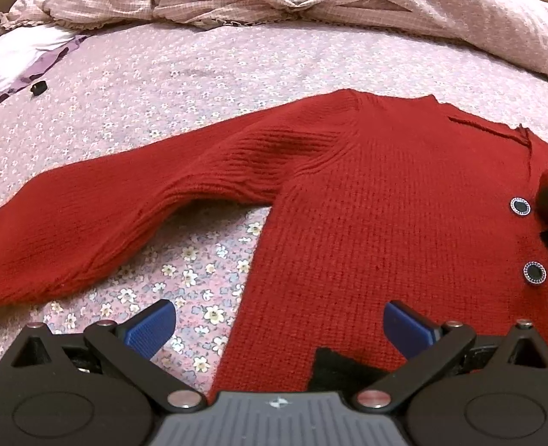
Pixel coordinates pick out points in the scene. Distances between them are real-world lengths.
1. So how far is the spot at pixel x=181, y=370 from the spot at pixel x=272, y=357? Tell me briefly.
Looks like 5.3 cm.
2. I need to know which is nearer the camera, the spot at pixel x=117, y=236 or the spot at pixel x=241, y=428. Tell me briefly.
the spot at pixel x=241, y=428
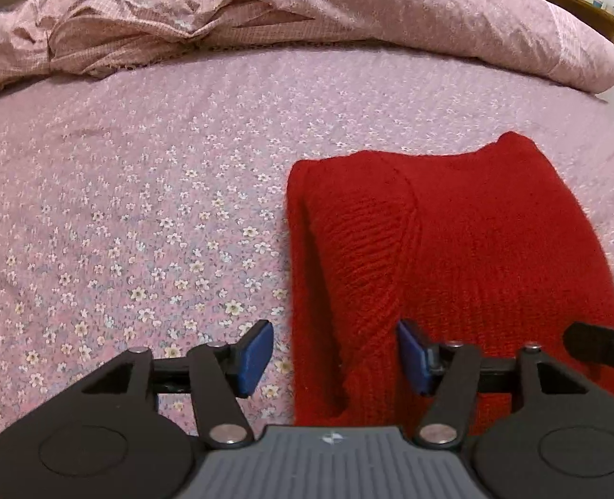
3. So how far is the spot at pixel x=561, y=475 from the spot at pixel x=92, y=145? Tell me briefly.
Looks like 45.8 cm.
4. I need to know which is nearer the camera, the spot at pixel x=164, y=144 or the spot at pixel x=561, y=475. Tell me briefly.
the spot at pixel x=561, y=475
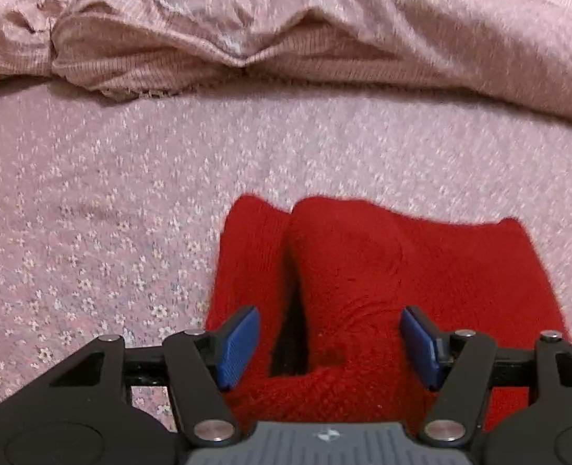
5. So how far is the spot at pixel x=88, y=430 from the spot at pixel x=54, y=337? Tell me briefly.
Looks like 23.2 cm.
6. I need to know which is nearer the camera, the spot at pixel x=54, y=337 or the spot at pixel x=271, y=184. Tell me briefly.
the spot at pixel x=54, y=337
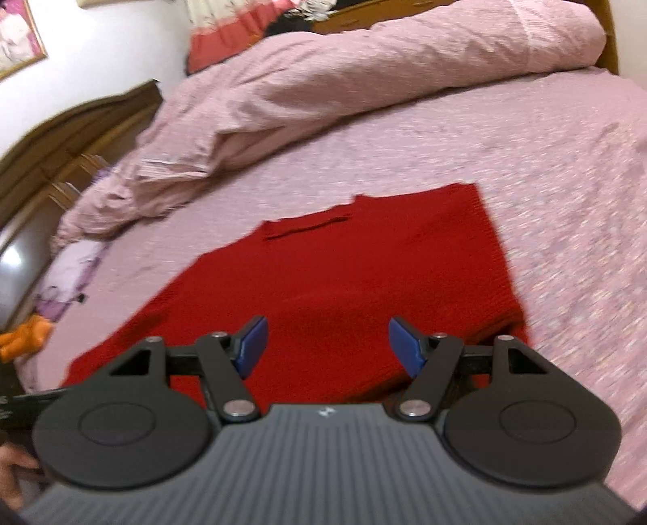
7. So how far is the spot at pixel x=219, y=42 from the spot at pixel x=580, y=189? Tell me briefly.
Looks like 266.7 cm.
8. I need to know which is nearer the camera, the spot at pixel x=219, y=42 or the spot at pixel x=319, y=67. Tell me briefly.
the spot at pixel x=319, y=67
